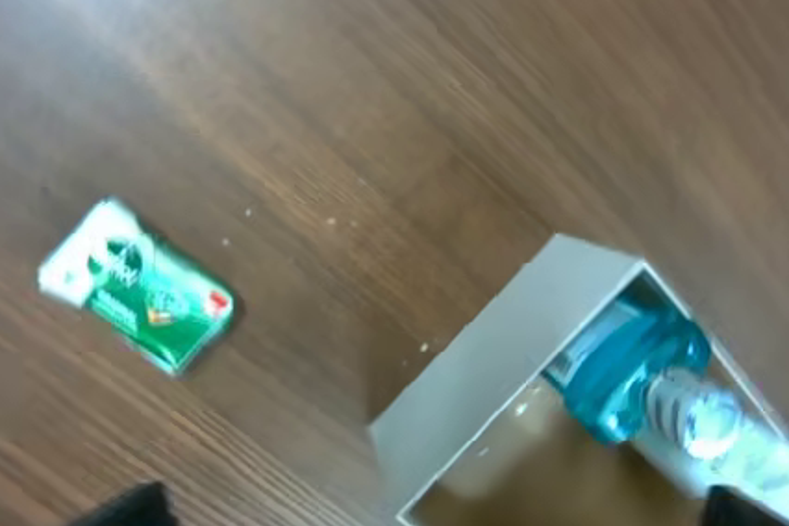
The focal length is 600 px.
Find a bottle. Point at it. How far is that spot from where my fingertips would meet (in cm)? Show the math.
Where the fingertips would meet: at (431, 514), depth ≈ 9.5 cm
Bottle: at (636, 343), depth ≈ 30.3 cm
Ahead = object depth − fingertip depth = 30.3 − 9.5 = 20.8 cm
Right of the fingertips ≈ 10.1 cm
Down from the fingertips ≈ -1.2 cm
Straight-line distance = √(ahead² + right² + down²) = √(20.8² + 10.1² + (-1.2)²) = 23.2 cm
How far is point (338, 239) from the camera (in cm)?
37.2
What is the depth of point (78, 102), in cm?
32.2
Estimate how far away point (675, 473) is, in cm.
30.8
